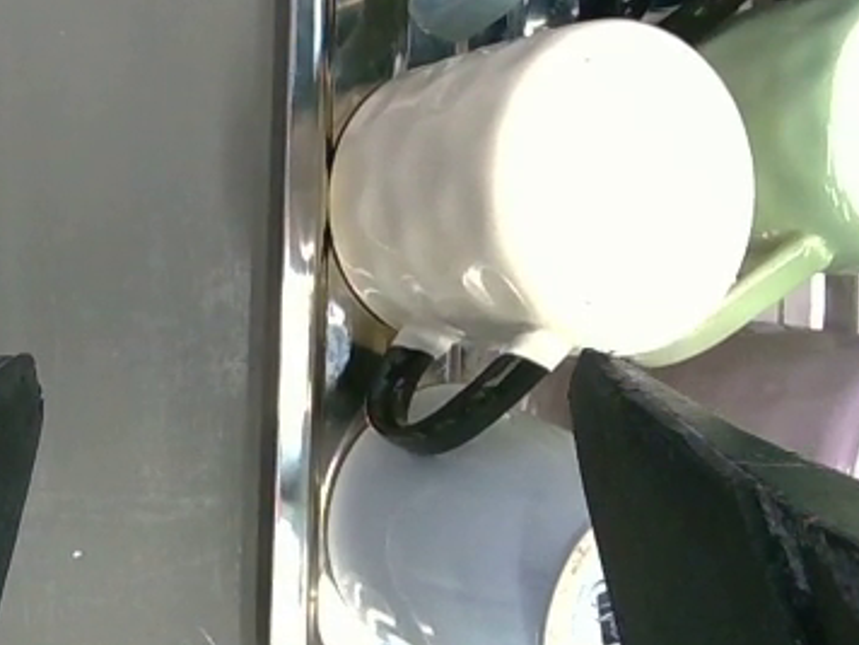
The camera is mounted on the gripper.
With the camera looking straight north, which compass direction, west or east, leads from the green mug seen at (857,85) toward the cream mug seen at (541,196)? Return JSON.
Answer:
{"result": "west"}
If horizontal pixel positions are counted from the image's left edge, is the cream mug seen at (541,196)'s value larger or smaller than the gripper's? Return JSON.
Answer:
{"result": "larger"}
